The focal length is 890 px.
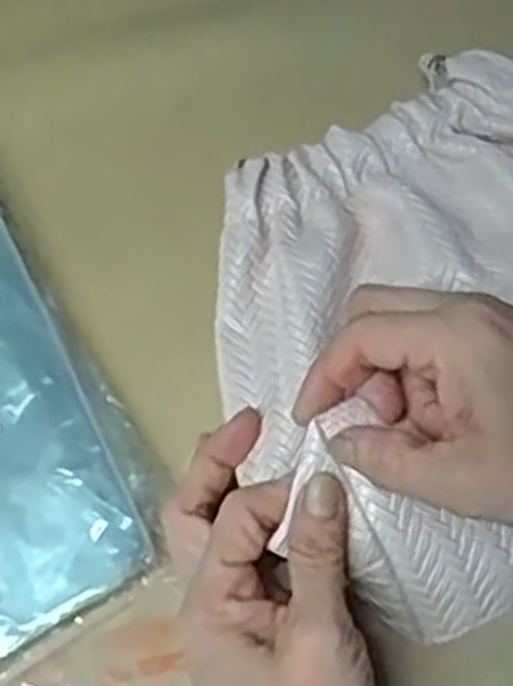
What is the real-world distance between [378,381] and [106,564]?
13.8 centimetres

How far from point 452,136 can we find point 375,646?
9.47 inches

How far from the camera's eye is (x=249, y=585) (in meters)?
0.344

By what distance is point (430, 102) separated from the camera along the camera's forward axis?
451 millimetres

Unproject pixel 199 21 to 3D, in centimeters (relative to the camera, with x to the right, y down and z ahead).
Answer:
(-3.8, -21.0, 56.2)

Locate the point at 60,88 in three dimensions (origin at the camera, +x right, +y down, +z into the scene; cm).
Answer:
(-11.9, -15.4, 53.3)

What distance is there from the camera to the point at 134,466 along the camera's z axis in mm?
420

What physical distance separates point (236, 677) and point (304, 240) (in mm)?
185

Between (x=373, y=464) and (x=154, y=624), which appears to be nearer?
(x=373, y=464)

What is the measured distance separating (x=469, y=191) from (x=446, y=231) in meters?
0.035

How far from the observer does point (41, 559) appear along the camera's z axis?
0.395m

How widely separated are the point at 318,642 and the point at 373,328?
10.5 centimetres

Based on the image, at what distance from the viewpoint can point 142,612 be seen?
39.4 cm

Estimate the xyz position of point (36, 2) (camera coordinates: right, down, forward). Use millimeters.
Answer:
(-146, -225, 573)

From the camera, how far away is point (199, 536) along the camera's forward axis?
1.219 ft

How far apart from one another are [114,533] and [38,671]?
0.056 meters

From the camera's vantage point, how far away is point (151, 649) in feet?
1.275

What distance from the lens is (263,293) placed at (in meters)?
0.428

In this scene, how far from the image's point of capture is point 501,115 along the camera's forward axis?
43.9cm
